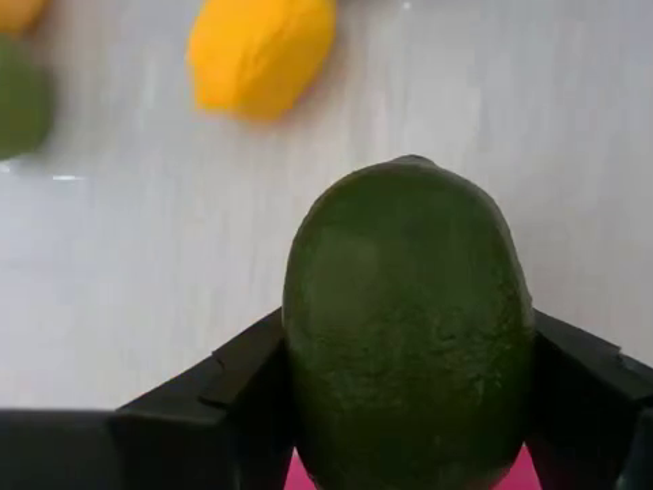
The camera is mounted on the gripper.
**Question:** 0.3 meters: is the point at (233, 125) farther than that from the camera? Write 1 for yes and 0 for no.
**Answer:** 0

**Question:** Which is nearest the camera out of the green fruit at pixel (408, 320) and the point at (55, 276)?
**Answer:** green fruit at pixel (408, 320)

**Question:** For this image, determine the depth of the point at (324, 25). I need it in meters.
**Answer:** 0.177

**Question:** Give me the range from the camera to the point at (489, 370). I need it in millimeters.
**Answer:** 70

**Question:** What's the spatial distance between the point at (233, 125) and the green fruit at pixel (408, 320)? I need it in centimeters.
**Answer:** 17.8

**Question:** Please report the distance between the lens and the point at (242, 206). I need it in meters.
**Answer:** 0.220

